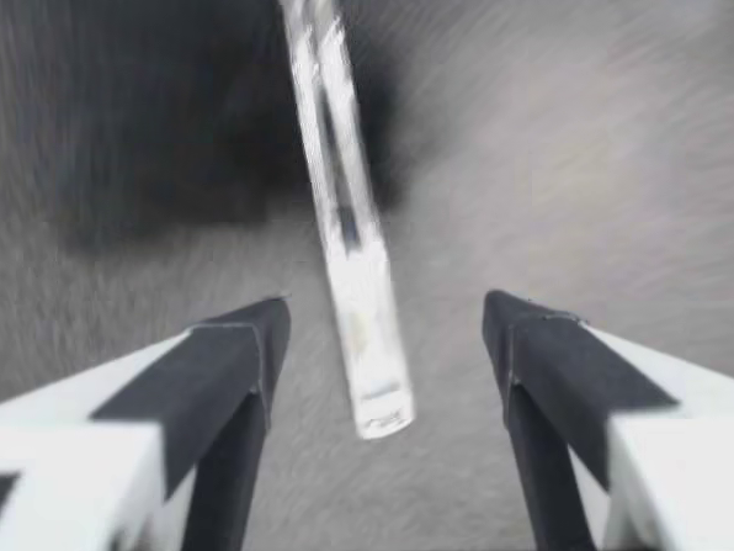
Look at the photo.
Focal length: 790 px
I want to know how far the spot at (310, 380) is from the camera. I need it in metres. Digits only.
0.203
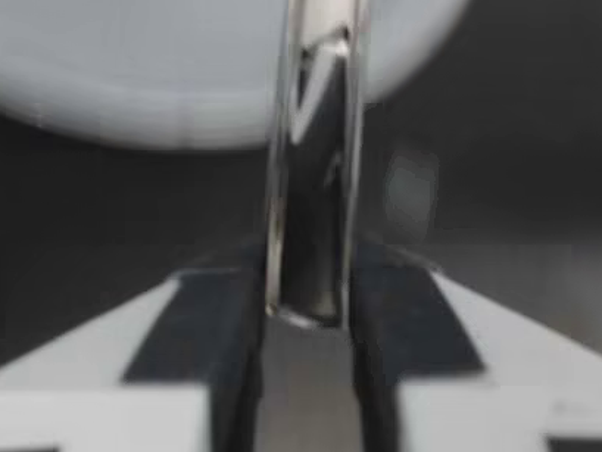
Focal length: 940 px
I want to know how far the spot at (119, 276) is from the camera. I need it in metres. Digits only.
0.265
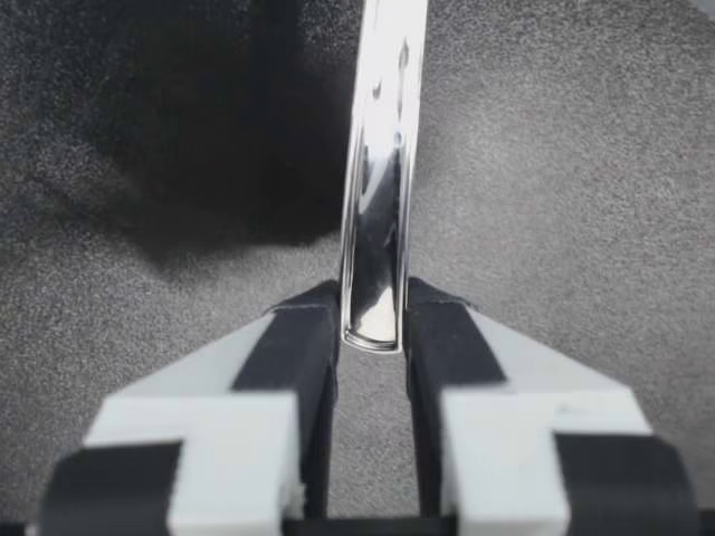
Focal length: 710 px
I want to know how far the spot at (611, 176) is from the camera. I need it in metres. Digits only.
0.188
